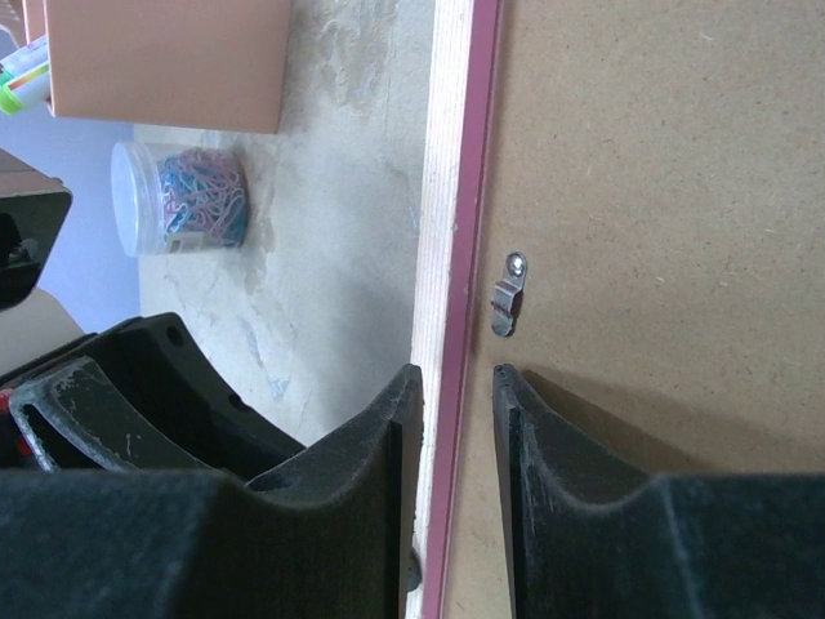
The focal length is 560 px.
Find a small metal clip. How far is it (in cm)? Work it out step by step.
Pixel: (508, 286)
Endpoints: (498, 334), (516, 252)
Size in the image = sqrt((516 - 498)^2 + (334 - 252)^2) = 84 px
Physical size ≈ 2.3 cm
Depth = focal length * physical size / size in the image = 560 * 2.3 / 84 = 15.3 cm
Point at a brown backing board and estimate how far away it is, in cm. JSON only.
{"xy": [744, 200], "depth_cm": 10.0}
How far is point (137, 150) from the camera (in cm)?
27.5
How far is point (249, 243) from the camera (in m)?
0.309
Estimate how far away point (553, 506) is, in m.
0.061
